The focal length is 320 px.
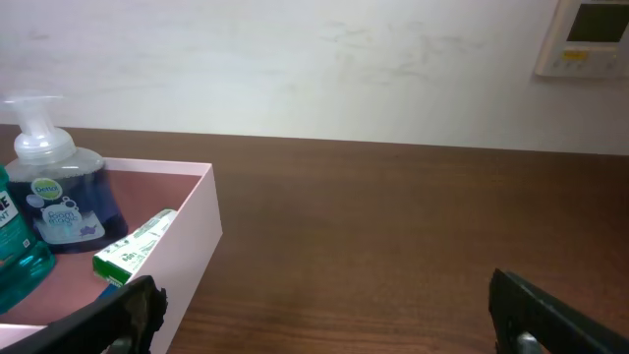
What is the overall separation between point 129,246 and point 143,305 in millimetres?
219

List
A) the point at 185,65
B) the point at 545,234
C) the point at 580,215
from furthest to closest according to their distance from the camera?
the point at 185,65 > the point at 580,215 > the point at 545,234

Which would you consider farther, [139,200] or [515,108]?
[515,108]

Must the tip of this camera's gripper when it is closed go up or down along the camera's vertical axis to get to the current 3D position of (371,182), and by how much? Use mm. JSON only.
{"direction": "up", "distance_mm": 25}

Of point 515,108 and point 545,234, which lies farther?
point 515,108

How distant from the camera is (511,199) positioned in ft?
1.508

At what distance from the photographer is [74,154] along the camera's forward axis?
0.981 ft

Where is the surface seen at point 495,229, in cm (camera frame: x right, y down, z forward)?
(23.1, 6.7, 39.7)

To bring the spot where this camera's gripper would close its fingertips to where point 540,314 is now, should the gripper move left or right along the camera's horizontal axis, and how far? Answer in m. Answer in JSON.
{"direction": "right", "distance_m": 0.052}

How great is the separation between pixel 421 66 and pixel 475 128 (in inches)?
6.39

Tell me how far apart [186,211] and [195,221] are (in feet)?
0.081

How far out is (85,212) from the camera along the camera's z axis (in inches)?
12.29

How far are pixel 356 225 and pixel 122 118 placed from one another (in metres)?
0.531

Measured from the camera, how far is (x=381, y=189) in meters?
0.474

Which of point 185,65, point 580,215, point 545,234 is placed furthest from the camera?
point 185,65

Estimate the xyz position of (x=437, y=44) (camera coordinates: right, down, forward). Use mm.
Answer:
(211, -219, 530)

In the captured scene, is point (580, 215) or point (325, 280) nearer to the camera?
point (325, 280)

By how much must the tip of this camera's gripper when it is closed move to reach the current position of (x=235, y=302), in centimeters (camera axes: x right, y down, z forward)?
(-7.0, 8.2, 19.9)

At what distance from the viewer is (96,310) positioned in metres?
0.070

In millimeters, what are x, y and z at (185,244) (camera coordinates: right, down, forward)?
(-107, 58, 268)

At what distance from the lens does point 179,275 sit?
262 mm

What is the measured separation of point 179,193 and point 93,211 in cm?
8.2

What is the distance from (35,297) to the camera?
289 millimetres

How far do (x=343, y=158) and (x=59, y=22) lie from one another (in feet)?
1.814

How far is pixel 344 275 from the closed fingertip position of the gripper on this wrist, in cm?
24.3

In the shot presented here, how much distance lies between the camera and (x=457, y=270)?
0.336 m

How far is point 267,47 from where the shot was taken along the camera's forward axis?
55.2 centimetres
